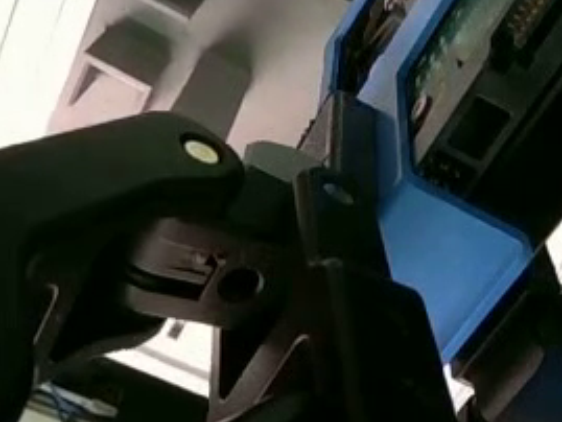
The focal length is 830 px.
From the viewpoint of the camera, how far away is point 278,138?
1.585 feet

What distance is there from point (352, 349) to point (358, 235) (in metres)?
0.03

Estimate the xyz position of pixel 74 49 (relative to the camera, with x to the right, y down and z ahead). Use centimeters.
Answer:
(-11.5, -9.0, 47.8)

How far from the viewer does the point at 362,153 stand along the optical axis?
5.43 inches

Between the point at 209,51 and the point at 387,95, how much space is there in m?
0.32

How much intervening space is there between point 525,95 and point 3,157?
0.242ft

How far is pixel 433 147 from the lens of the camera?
0.13m

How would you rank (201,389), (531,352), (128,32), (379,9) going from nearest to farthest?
(531,352) → (379,9) → (128,32) → (201,389)

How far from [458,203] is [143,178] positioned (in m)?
0.05

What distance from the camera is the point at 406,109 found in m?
0.15

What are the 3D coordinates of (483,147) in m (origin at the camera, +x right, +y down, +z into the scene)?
(0.032, -0.010, 0.127)

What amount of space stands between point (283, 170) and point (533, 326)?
4.5cm

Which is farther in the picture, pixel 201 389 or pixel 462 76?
pixel 201 389

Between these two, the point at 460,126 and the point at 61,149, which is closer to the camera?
the point at 61,149

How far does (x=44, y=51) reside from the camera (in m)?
0.48

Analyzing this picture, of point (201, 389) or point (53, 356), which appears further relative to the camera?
point (201, 389)

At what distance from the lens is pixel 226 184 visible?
108 mm

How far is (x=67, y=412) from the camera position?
150.3 cm

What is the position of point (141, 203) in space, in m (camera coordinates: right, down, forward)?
(-0.016, -0.001, 0.097)

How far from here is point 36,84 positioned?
49.1cm

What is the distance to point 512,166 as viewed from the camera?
0.13 metres

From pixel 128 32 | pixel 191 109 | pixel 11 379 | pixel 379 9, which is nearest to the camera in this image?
pixel 11 379

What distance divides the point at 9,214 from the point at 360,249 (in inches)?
1.66
